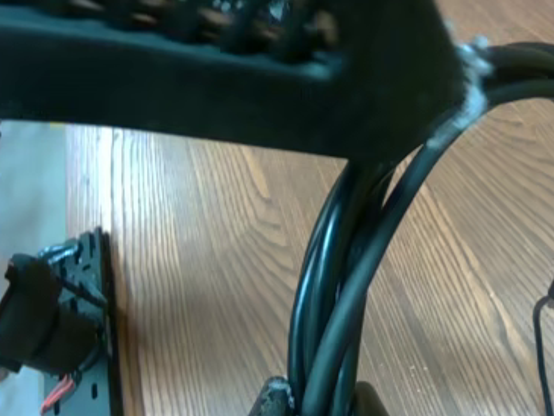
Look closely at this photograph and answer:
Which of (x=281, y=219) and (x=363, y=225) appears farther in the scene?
(x=281, y=219)

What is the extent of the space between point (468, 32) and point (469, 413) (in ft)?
1.514

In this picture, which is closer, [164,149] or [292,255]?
[292,255]

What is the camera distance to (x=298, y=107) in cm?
5.2

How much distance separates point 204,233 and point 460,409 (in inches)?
13.16

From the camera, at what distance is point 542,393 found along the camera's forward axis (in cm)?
36.3

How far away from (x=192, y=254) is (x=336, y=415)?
503 millimetres

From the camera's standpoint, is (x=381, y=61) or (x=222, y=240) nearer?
(x=381, y=61)

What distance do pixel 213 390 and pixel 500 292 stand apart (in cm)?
28.2

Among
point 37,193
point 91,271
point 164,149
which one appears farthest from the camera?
point 37,193

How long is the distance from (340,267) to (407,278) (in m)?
0.395

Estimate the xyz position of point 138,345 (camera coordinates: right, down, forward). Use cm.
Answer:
(-14.2, 14.4, 52.9)

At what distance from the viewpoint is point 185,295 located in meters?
0.543

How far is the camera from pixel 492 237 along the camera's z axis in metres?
0.449

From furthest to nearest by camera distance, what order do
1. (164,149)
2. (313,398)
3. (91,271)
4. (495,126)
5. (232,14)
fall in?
(164,149) > (91,271) > (495,126) > (313,398) > (232,14)

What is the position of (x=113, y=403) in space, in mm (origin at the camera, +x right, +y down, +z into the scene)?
(-153, 185, 481)

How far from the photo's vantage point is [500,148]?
49.8cm

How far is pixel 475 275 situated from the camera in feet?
1.427

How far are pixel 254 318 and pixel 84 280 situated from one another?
0.671ft

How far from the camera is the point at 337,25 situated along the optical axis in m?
0.048

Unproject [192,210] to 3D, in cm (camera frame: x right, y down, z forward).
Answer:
(-9.9, 0.3, 60.7)

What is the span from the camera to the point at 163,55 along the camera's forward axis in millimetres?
48

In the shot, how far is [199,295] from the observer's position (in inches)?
21.11
